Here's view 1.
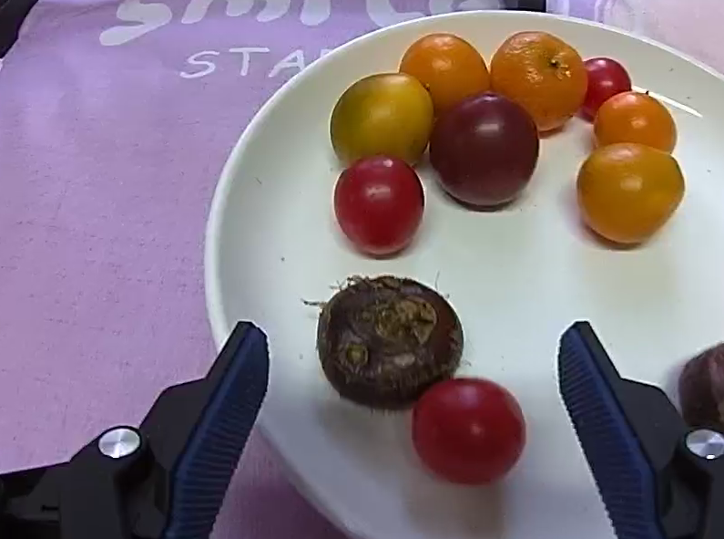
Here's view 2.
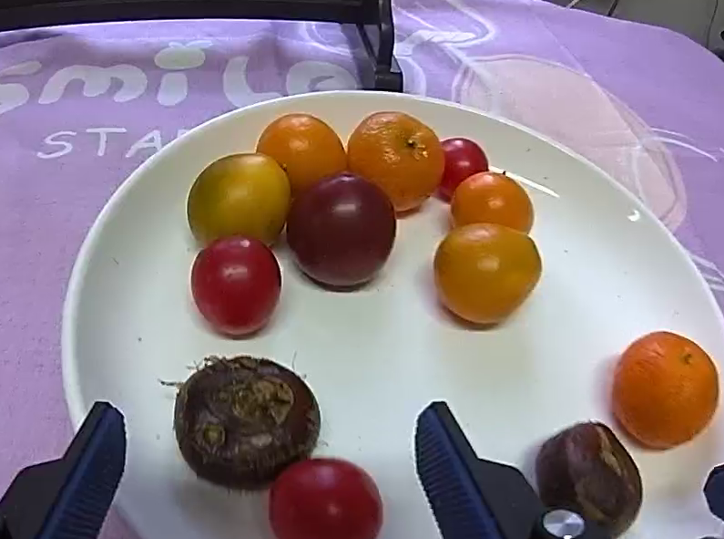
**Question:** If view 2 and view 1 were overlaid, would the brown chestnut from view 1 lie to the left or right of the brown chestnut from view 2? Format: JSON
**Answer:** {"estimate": "right"}

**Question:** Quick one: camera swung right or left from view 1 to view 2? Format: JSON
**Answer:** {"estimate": "right"}

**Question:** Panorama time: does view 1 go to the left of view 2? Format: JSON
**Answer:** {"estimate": "yes"}

